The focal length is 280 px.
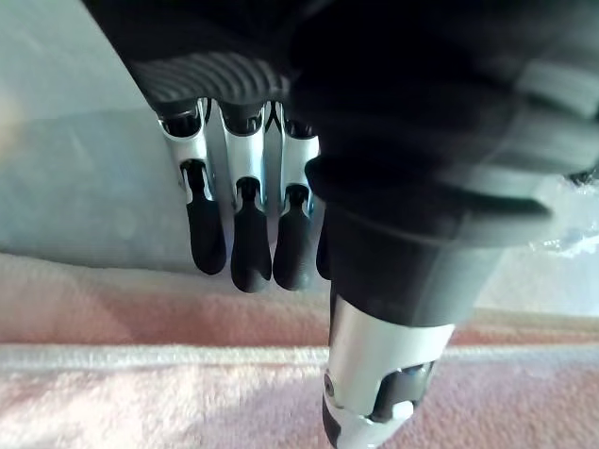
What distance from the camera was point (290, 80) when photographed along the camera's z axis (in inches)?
2.57

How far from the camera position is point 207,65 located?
0.075m

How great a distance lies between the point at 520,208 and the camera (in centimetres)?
5.2

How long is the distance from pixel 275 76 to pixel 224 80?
17mm

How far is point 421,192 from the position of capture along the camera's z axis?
5.0 centimetres

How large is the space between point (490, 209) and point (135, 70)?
3.70 inches

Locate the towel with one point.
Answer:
(140, 394)

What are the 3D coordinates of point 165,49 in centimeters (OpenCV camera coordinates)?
(-3.3, -4.3, 7.2)

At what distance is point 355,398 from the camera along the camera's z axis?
86 mm

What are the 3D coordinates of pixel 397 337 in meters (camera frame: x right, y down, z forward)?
(0.025, 0.029, 0.070)

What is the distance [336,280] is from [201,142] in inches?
3.85

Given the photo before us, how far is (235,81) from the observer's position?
0.257 feet

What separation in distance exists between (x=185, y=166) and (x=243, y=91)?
0.065 meters

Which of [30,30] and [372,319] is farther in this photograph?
[30,30]

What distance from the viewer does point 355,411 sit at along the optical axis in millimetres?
88

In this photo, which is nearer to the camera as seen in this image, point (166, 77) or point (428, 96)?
point (428, 96)

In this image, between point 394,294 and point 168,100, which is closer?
point 394,294

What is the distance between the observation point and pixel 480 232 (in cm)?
5.2
